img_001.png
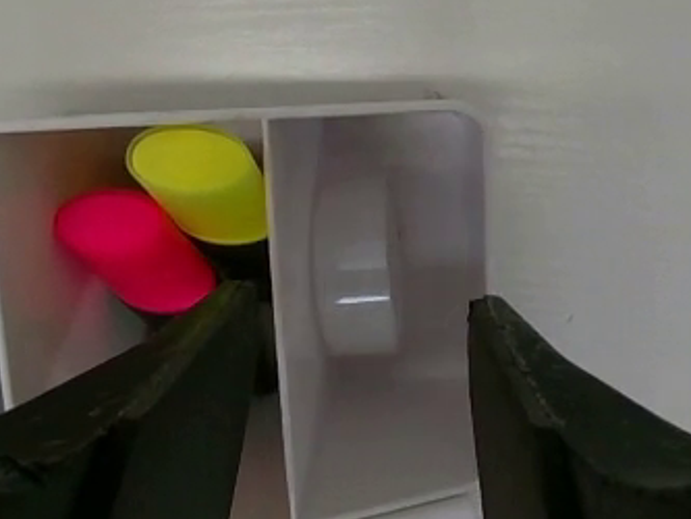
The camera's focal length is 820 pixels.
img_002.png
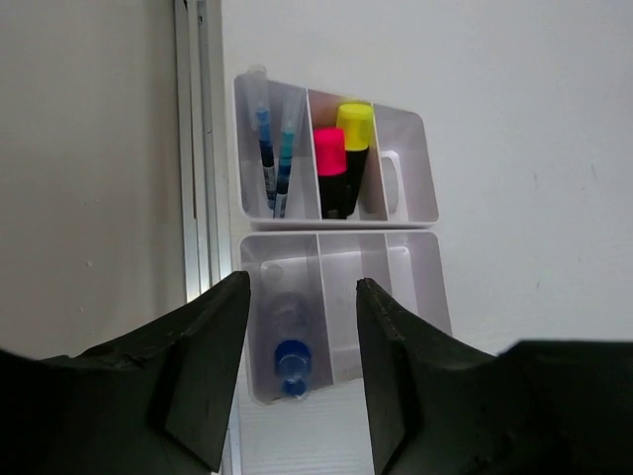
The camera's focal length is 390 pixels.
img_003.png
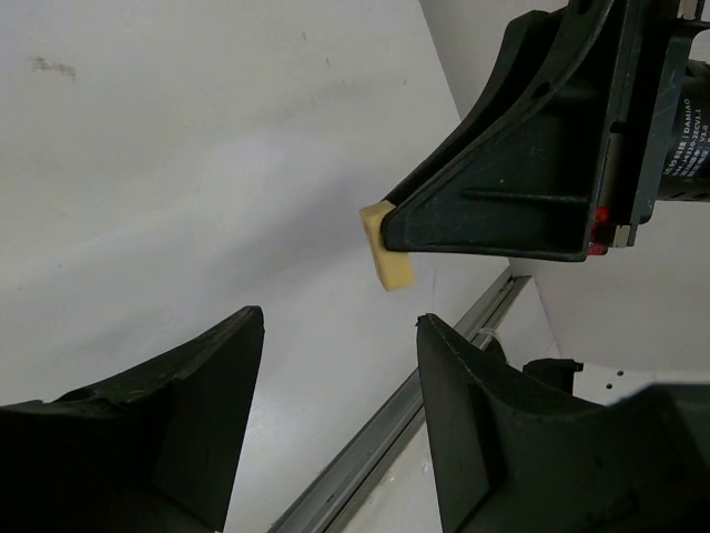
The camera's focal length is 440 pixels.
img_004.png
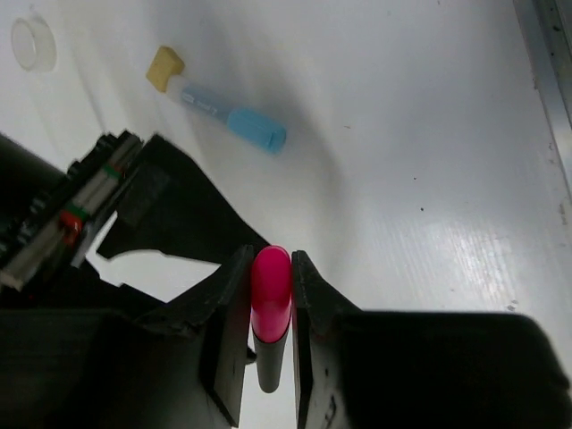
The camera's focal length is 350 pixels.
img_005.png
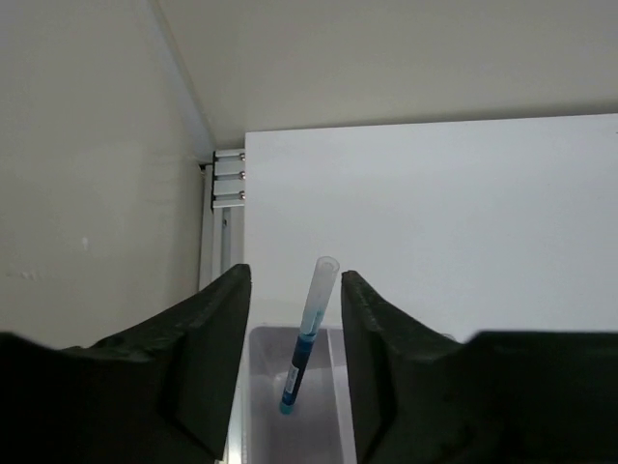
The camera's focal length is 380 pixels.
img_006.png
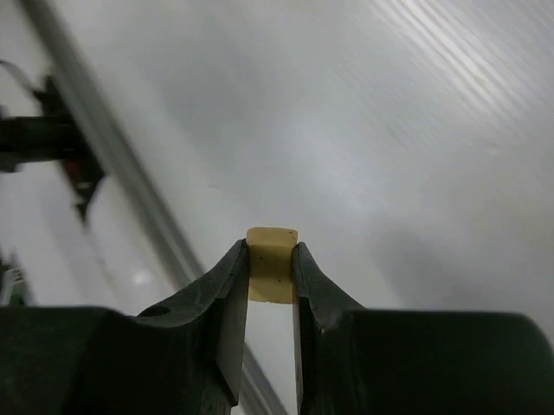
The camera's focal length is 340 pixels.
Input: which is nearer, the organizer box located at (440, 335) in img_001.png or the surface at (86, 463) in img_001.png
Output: the surface at (86, 463) in img_001.png
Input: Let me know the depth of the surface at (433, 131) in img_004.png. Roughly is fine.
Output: 222 mm
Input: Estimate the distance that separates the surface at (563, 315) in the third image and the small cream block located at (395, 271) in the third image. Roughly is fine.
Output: 722 mm
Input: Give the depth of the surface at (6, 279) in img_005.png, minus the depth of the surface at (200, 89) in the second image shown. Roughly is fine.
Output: -241 mm
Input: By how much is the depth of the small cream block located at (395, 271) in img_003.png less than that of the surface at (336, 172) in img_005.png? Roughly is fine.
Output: 264 mm
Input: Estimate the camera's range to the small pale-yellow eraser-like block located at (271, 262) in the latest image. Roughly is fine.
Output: 116 mm
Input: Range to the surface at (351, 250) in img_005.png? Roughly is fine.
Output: 390 mm
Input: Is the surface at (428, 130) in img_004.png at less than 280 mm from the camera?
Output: yep
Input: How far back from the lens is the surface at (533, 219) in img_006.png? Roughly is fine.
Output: 183 mm
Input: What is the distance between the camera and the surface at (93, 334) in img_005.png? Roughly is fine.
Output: 213 mm
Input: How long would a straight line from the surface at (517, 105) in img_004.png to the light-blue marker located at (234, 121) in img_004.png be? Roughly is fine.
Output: 187 mm
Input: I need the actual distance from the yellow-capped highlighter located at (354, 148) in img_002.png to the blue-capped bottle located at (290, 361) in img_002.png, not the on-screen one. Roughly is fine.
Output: 162 mm
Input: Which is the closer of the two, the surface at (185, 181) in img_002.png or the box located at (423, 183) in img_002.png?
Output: the box located at (423, 183) in img_002.png
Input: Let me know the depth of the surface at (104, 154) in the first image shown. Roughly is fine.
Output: 184 mm
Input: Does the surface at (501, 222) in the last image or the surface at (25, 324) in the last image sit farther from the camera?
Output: the surface at (501, 222) in the last image
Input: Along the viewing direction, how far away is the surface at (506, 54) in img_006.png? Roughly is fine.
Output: 179 mm
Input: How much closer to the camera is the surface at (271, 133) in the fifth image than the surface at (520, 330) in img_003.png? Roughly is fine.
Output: 256 mm
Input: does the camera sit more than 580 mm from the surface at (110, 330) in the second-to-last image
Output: nope
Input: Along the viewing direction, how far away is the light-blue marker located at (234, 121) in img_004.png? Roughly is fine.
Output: 271 mm
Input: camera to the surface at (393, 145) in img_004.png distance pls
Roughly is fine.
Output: 236 mm
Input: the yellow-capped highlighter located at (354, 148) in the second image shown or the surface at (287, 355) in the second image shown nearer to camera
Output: the surface at (287, 355) in the second image shown
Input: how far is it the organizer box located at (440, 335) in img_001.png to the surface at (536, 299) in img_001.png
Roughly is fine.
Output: 33 mm
